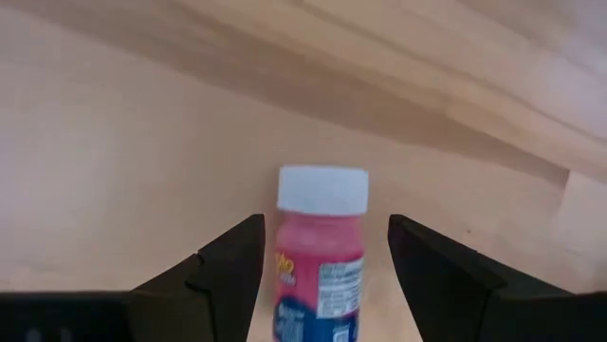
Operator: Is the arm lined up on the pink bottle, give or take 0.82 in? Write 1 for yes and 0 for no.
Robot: 1
